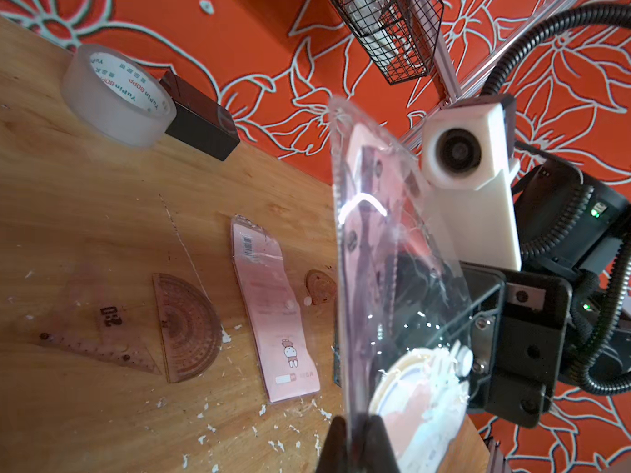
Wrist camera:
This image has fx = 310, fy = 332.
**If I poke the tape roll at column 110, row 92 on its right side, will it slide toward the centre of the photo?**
no

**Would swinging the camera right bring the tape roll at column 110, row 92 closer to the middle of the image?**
no

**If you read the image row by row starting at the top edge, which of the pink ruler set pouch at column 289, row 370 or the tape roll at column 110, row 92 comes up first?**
the tape roll

